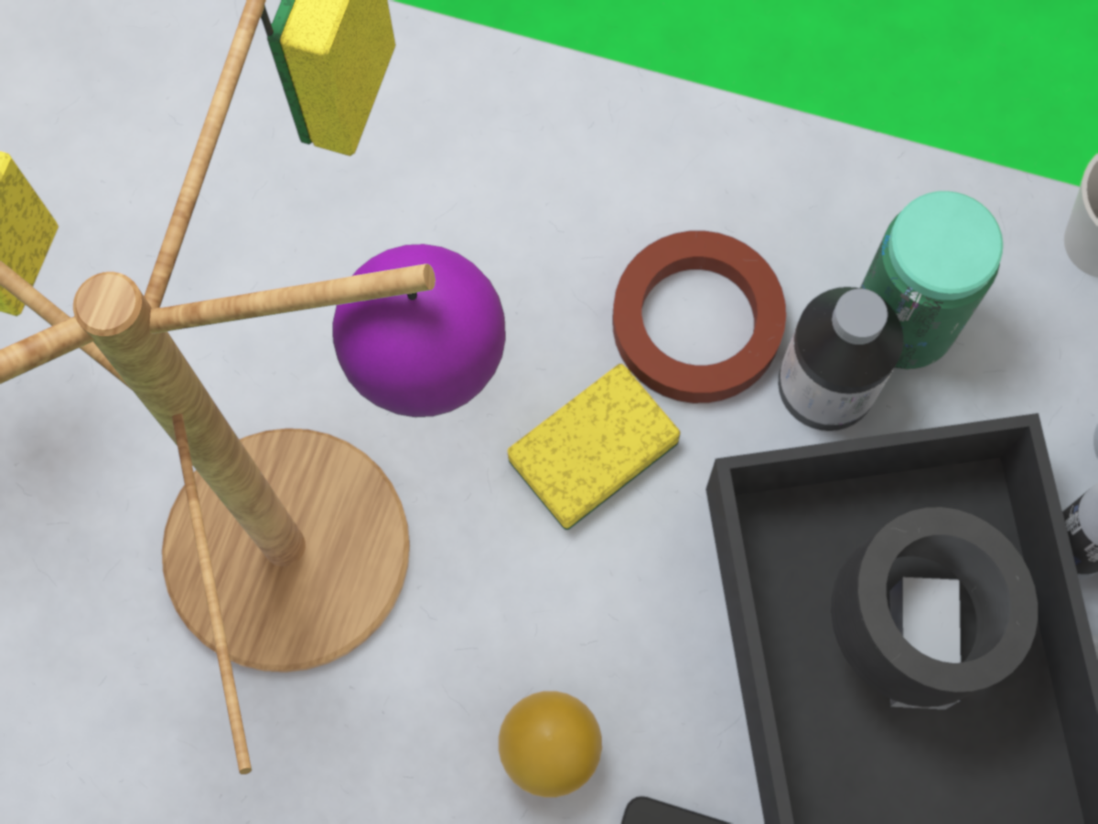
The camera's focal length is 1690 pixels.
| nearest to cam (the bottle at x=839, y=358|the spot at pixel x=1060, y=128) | bottle at x=839, y=358 |
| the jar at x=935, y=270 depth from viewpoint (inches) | 39 |
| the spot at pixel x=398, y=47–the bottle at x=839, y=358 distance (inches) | 16 |
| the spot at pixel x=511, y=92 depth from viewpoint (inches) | 46 |
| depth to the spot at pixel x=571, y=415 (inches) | 43 |
